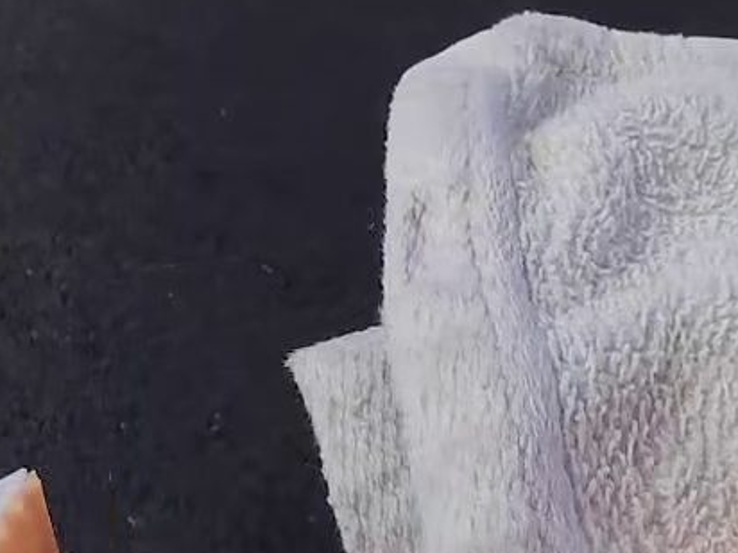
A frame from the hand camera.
What's the length of the vector from the surface at [627, 450] to the surface at [111, 407]? approximately 8.0cm
Which is the more faraway one, the surface at [568, 129] or the surface at [133, 208]? the surface at [133, 208]
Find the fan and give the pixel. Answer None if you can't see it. None
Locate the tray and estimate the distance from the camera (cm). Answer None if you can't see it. None
Estimate depth: the towel at [683, 378]. Answer None if you can't see it. approximately 12.3cm
